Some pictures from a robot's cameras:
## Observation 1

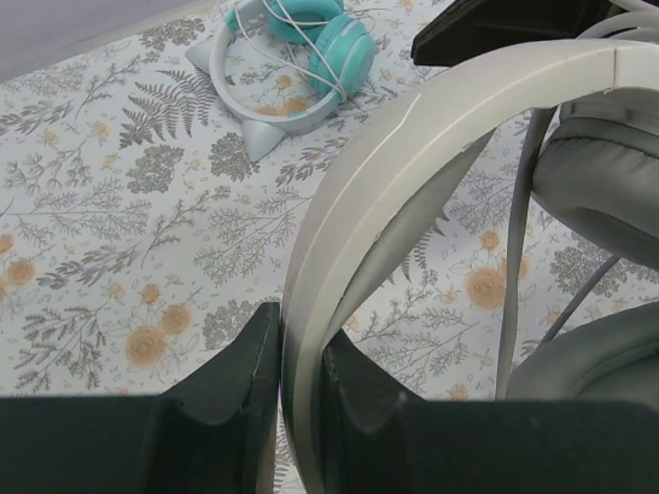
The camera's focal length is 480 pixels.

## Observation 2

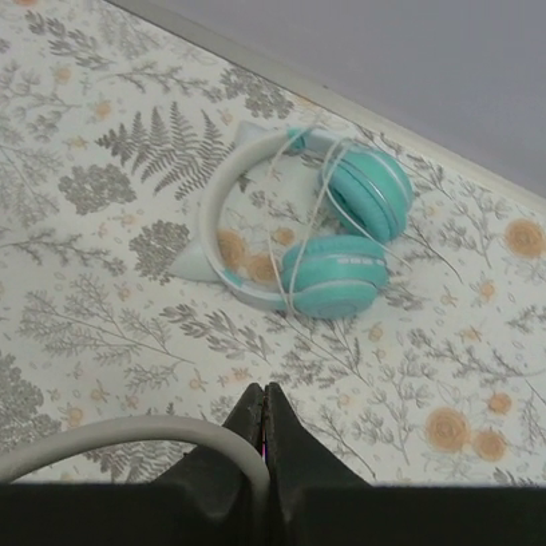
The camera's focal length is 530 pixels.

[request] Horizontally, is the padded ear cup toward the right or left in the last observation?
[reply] right
